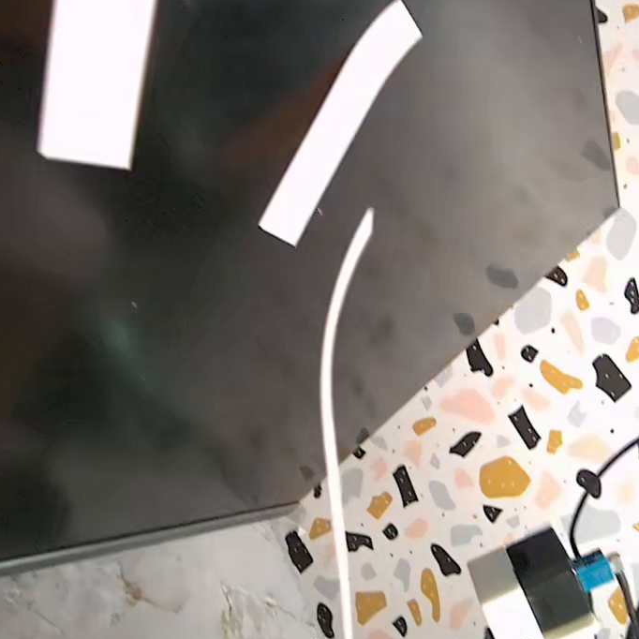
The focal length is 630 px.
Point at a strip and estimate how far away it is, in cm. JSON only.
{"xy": [392, 33], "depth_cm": 19.0}
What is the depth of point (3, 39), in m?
0.125
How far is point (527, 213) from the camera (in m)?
0.362
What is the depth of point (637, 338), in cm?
77.4
